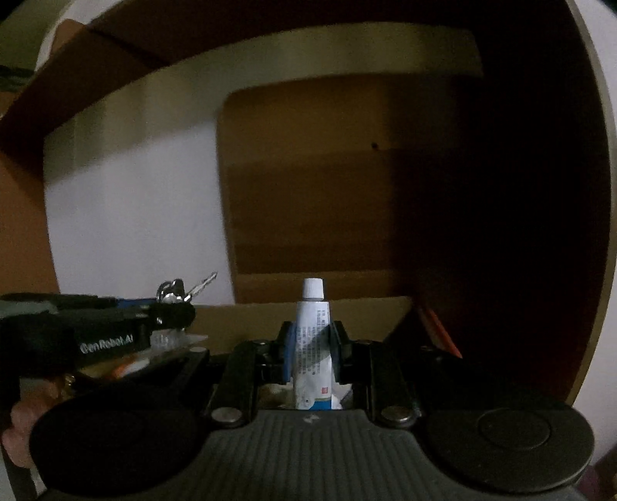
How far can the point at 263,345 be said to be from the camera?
0.322 ft

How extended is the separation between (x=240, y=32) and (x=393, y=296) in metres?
0.372

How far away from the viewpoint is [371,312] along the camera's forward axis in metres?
0.310

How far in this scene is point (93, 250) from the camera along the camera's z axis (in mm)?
394

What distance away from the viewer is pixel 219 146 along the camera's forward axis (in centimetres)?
31.4

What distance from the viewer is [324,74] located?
0.269 metres

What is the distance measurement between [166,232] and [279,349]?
1.096 feet

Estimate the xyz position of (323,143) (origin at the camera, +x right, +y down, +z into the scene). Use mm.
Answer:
(10, -133, 283)

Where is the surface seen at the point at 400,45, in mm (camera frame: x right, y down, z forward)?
(98, -255, 242)

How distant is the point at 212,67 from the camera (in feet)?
0.933

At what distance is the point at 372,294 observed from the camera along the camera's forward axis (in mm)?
323

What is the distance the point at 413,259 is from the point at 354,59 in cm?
24.0

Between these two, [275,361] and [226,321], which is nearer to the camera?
[275,361]

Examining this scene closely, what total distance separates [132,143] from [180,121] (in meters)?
0.094

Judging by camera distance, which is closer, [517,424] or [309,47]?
[517,424]

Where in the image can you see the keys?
(181, 289)

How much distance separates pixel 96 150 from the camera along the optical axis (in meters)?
0.344

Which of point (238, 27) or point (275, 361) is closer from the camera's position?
point (275, 361)
